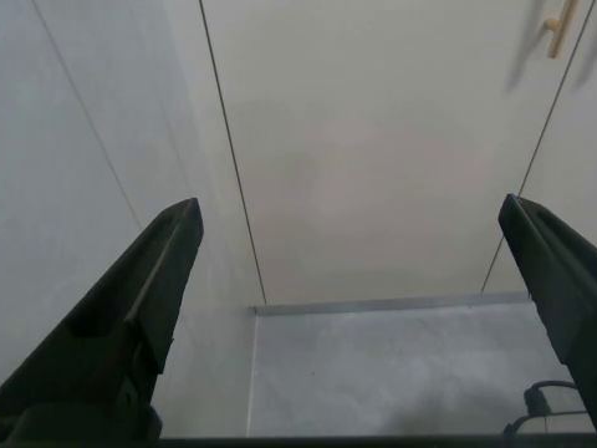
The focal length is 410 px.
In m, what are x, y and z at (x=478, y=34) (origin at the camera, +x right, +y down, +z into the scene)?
(0.181, -0.191, 0.397)

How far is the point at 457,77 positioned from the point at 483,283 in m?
0.393

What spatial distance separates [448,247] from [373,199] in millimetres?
165

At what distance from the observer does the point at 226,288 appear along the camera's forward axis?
1.875ft

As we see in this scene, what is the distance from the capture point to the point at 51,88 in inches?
7.84

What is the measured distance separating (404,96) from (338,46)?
0.306ft

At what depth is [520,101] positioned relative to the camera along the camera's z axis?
0.449 meters

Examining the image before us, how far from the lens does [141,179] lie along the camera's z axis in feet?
0.960

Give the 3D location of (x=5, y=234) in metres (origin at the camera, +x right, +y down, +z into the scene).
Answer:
(-0.118, 0.004, 0.170)

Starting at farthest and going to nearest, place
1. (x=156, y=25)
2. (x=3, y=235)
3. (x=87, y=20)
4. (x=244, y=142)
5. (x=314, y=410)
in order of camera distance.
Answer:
(x=314, y=410) → (x=244, y=142) → (x=156, y=25) → (x=87, y=20) → (x=3, y=235)

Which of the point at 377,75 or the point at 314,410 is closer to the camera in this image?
the point at 377,75

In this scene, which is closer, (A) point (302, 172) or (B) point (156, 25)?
(B) point (156, 25)

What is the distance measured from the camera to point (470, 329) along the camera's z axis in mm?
758

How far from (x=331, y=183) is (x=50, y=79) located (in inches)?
14.14

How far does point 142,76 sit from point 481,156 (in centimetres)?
39.7

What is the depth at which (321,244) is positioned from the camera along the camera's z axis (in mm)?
596

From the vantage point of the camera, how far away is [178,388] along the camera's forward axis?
0.365 metres

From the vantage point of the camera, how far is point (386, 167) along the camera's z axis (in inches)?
19.87

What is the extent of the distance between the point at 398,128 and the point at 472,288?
366mm

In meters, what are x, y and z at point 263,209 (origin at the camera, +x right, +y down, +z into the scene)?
(-0.046, -0.019, 0.545)

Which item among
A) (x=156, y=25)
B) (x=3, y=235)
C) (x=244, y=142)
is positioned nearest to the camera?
(x=3, y=235)

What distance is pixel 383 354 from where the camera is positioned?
2.413ft

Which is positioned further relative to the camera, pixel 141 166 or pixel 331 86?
pixel 331 86
